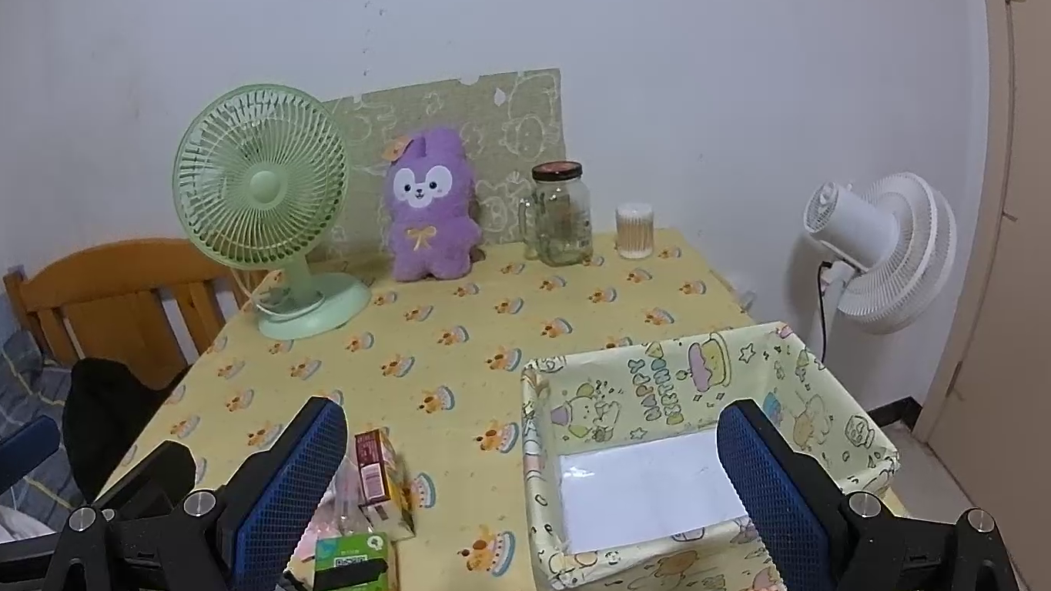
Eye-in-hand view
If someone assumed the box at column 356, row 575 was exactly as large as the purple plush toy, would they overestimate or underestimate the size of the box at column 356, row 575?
Overestimate
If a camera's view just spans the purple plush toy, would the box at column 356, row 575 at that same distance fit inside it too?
Yes
